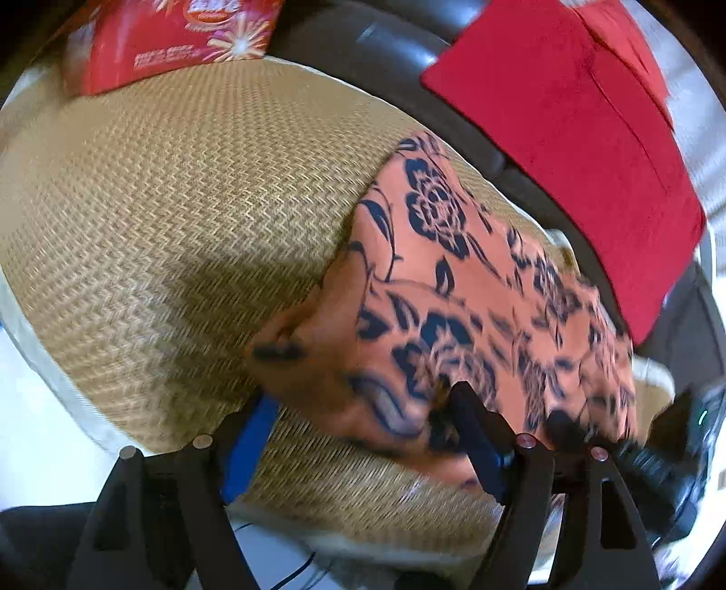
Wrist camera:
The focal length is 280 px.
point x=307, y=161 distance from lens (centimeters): 15.3
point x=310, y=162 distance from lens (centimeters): 15.4
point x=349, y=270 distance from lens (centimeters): 11.8
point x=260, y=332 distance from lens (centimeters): 10.0
